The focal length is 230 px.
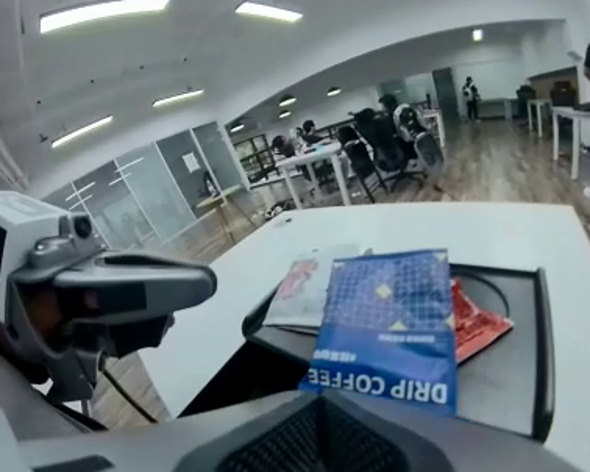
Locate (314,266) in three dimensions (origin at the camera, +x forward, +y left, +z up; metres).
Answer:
(0.235, -0.019, -0.030)

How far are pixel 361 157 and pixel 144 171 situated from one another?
14.832 feet

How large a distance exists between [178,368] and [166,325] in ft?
0.673

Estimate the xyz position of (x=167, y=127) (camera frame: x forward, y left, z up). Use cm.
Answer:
(495.3, 284.8, 247.1)

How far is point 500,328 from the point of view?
0.376ft

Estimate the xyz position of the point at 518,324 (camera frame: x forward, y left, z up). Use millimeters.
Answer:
(110, -150, -54)

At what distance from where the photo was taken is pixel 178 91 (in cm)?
484.5

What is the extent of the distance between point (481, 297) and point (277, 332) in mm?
174

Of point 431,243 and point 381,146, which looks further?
point 381,146

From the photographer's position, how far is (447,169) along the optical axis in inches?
112.49

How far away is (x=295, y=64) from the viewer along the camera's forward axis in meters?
4.084

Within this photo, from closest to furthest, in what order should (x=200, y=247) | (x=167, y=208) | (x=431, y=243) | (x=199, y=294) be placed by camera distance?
(x=199, y=294)
(x=431, y=243)
(x=200, y=247)
(x=167, y=208)

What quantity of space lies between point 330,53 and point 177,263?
4.868m

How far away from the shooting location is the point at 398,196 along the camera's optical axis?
2.612 metres

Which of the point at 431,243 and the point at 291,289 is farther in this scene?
the point at 431,243

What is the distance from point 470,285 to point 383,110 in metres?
2.754

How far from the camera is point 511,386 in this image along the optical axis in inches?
3.20

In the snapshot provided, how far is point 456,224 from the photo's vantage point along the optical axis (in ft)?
1.217

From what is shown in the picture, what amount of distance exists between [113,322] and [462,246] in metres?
0.423

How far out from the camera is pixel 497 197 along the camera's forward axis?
5.930ft

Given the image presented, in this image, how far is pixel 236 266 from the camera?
0.565m

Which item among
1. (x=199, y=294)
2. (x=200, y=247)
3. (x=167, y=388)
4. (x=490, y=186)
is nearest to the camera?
(x=199, y=294)
